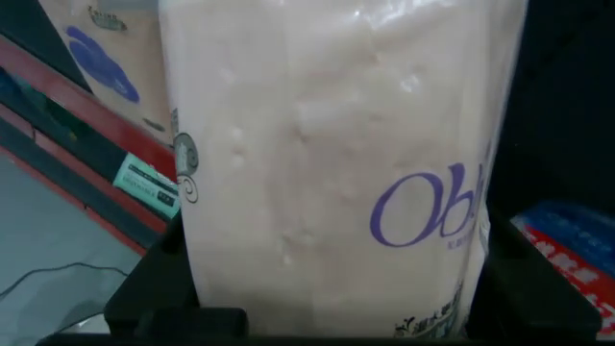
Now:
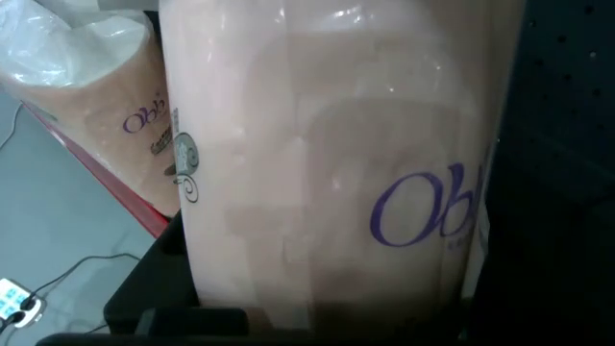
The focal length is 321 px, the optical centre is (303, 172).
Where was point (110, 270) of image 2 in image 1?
[60, 283]
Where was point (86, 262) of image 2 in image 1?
[31, 277]
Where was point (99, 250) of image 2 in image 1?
[46, 261]
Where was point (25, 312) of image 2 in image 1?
out of view
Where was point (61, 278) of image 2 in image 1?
[0, 297]
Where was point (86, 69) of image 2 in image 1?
out of view
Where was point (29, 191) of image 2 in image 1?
out of view
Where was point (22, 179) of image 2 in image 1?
out of view
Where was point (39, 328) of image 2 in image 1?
out of view
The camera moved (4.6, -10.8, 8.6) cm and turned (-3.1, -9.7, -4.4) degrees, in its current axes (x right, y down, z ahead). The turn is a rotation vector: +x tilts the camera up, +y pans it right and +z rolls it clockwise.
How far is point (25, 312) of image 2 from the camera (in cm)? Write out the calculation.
In image 1: out of view, so can't triangulate
Depth ≈ 117.5 cm
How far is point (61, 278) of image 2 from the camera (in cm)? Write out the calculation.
In image 1: (0, 297)
Lens distortion: small
With the camera's turn undone = (0, 297) rotated by (3.1, 9.7, 4.4) degrees = (87, 245)
Parallax in y = 245 − 278 = -33 px
Pixels from centre = 245 − 172 = 73 px
Depth = (focal length × move down − pixels from centre × move ahead) / parallax = (321 × (-10.8) − 73 × 8.6) / (-33) = (-3466.8 − 627.8) / (-33) = -4094.6 / (-33) = 124.1 cm
